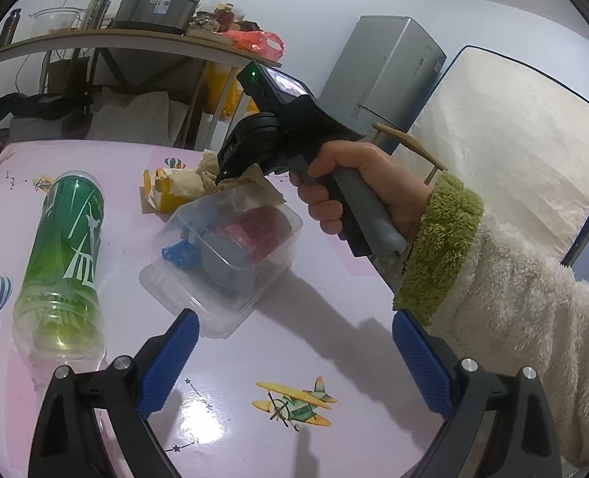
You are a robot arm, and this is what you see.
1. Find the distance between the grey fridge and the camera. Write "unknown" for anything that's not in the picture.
I'd estimate 136.1 cm.
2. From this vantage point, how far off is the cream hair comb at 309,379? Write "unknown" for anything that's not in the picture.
unknown
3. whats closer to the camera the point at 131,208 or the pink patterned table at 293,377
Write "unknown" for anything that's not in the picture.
It looks like the pink patterned table at 293,377 is nearer.
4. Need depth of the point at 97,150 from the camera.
That's 32.0 cm.
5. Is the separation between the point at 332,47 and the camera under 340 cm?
yes
